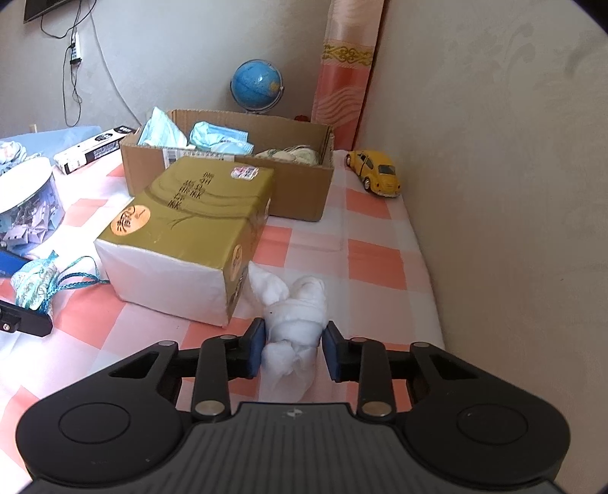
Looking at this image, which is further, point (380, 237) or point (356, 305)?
point (380, 237)

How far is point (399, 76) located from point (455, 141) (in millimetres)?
305

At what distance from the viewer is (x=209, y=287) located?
6.19 inches

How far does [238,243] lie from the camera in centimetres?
17.1

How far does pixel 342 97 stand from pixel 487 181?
0.685 metres

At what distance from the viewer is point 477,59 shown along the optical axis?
181 millimetres

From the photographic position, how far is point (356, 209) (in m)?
0.323

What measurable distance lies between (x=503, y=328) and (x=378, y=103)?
2.047 ft

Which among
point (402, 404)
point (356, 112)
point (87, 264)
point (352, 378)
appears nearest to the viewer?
point (352, 378)

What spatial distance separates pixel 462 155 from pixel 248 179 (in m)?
0.200

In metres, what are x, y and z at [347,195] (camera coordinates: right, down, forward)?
(0.065, -0.082, 0.347)

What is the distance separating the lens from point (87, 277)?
19.2cm

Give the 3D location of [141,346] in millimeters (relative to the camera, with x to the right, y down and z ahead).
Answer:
(-105, 58, 164)

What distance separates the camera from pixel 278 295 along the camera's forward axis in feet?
0.496

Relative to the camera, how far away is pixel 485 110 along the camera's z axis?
0.594 ft

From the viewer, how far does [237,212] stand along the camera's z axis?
0.184 m

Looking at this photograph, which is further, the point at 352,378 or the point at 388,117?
the point at 388,117

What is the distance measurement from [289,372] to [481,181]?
206 mm

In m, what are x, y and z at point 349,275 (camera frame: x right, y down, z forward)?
(0.045, 0.013, 0.241)

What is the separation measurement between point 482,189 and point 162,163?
297 mm

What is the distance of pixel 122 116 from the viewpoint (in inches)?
45.37

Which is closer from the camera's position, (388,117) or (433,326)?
(433,326)

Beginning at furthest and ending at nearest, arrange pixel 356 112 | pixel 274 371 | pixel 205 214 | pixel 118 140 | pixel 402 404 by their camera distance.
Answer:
1. pixel 356 112
2. pixel 118 140
3. pixel 205 214
4. pixel 402 404
5. pixel 274 371
